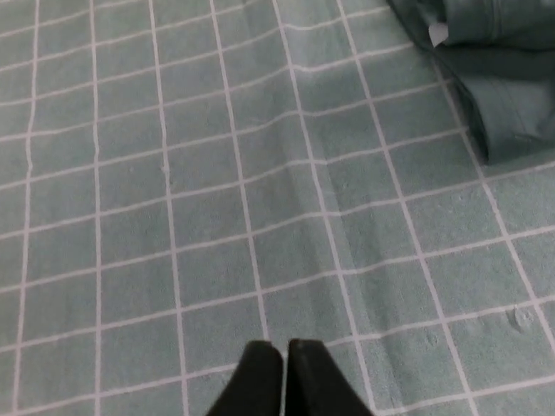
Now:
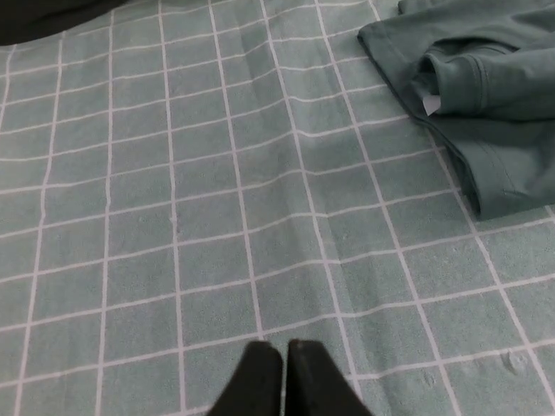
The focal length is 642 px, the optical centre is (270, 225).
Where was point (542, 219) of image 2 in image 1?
[554, 161]
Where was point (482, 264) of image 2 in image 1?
[489, 213]
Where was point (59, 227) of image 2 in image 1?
[47, 180]
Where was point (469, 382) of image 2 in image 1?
[473, 341]
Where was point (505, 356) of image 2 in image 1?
[511, 313]
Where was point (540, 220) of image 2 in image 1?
[551, 163]
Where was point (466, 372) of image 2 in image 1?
[470, 331]
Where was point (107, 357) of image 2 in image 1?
[105, 319]
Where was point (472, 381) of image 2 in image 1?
[476, 340]
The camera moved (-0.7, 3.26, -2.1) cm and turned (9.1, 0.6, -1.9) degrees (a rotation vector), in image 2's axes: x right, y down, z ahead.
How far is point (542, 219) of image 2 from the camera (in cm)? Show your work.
Same point in image 1: (554, 161)
Lens distortion: small
Without the rotation = (554, 161) rotated by (-9.1, -0.6, 1.9) degrees = (546, 273)
Disparity in y = 273 - 219 = 54 px
Pixels from centre = 273 - 225 = 48 px
Depth = (focal length * move down - pixels from centre * move ahead) / disparity = (642 * 3.26 - 48 * (-2.1)) / 54 = (2092.92 - (-100.8)) / 54 = 2193.72 / 54 = 40.6 cm
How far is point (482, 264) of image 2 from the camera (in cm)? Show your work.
Same point in image 1: (489, 213)
Lens distortion: small
Without the rotation = (489, 213) rotated by (-9.1, -0.6, 1.9) degrees = (482, 323)
Disparity in y = 323 - 264 = 59 px
Pixels from centre = 323 - 225 = 98 px
Depth = (focal length * move down - pixels from centre * move ahead) / disparity = (642 * 3.26 - 98 * (-2.1)) / 59 = (2092.92 - (-205.8)) / 59 = 2298.72 / 59 = 39.0 cm
